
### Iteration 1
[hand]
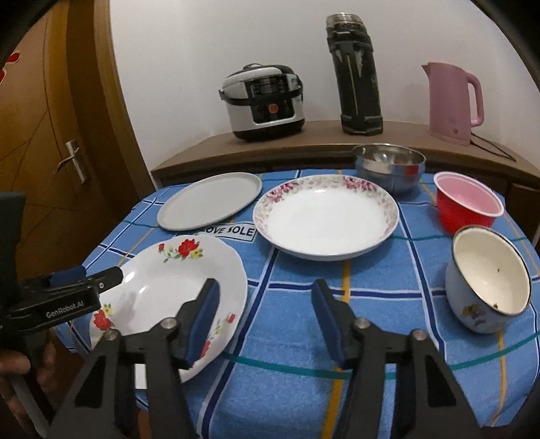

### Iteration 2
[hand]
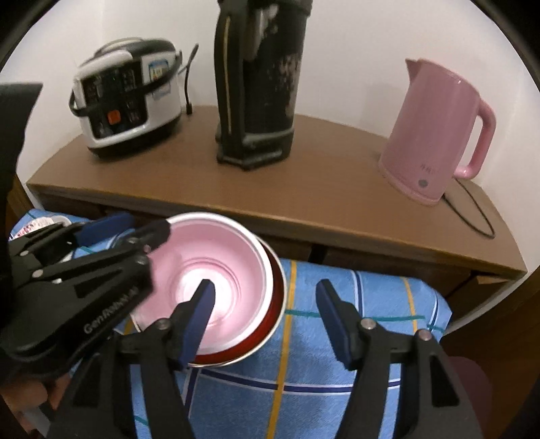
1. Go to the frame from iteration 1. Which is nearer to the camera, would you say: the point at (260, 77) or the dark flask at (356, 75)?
the dark flask at (356, 75)
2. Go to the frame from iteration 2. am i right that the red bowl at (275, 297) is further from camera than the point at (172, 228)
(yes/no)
no
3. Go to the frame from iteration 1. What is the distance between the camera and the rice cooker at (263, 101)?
about 16.7 inches
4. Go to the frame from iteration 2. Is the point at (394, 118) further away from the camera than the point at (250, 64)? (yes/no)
yes
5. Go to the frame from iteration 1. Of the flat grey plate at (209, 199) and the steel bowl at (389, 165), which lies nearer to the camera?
the steel bowl
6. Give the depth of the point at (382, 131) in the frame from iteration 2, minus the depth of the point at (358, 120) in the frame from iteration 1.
2.6 inches
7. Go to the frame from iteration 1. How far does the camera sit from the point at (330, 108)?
about 25.6 inches
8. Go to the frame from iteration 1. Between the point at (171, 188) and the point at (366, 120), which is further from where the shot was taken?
the point at (171, 188)
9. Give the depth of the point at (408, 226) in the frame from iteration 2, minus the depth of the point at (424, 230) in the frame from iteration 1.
1.2 inches
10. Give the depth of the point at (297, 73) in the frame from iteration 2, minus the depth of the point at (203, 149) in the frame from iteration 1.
-15.2 inches
